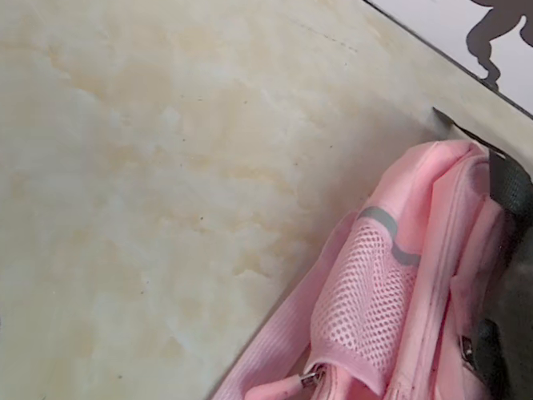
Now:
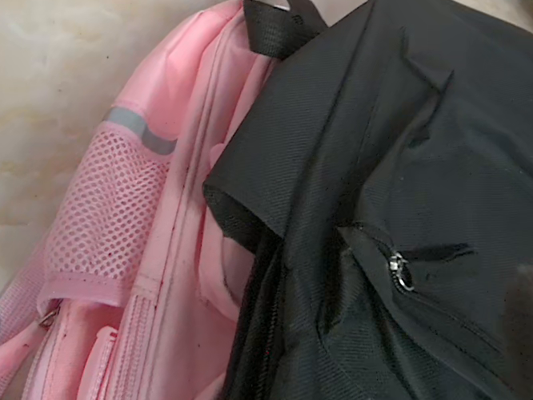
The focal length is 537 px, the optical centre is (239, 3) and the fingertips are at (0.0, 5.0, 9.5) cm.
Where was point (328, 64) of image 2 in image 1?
out of view
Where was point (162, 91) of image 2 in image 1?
[407, 205]
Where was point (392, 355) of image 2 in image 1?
out of view
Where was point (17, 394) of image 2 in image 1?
out of view
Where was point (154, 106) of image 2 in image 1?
[402, 217]
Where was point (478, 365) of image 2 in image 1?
out of view
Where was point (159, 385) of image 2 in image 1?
out of view
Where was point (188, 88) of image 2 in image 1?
[425, 210]
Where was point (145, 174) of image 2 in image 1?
[392, 277]
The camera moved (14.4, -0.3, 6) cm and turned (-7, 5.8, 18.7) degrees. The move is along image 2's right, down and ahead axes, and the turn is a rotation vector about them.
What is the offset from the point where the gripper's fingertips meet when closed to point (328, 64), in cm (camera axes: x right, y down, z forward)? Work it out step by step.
Same point in image 1: out of view, so can't triangulate
Depth by eye ≈ 29.3 cm
Right of the camera ≈ 4.9 cm
Down from the camera ≈ 3.1 cm
From the fingertips = (right, down, depth) - fingertips = (4.9, 3.1, 29.3) - (0.0, 5.0, 9.5) = (4.9, -1.9, 19.8) cm
Between the fingers? no
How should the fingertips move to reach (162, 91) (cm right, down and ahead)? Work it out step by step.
Same point in image 1: (407, 205)
Lens distortion: small
Corrected for the turn = (407, 205) rotated by (7, -5.8, -18.7) degrees = (387, 78)
Disparity in x = 387 - 162 = 225 px
Pixels from centre = 387 - 239 = 148 px
Depth = (focal length × move right - pixels from centre × move ahead) / disparity = (537 × 14.4 - 148 × 6) / 225 = (7732.8 - 888) / 225 = 6844.8 / 225 = 30.4 cm
Right of the camera ≈ -4.4 cm
Down from the camera ≈ 4.7 cm
From the fingertips = (right, down, depth) - fingertips = (-4.4, 4.7, 30.4) - (0.0, 5.0, 9.5) = (-4.4, -0.3, 20.9) cm
Between the fingers? no
